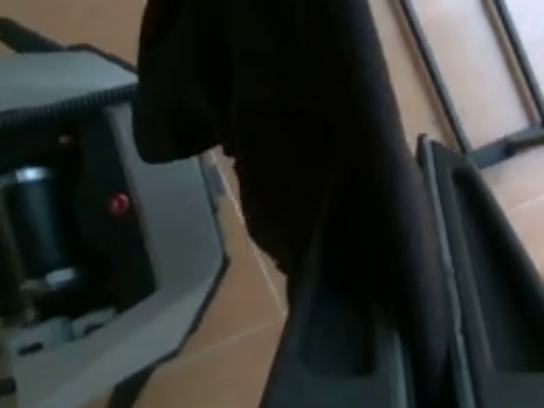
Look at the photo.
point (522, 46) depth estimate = 1.218 m
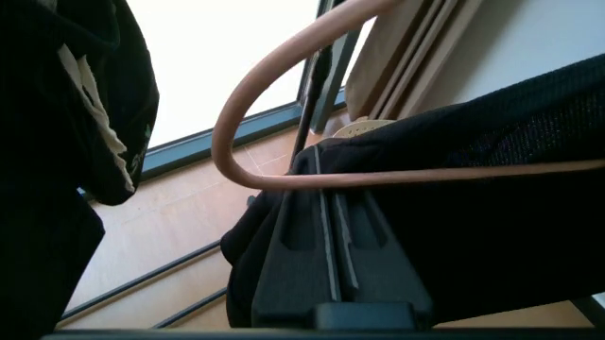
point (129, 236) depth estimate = 1.137 m
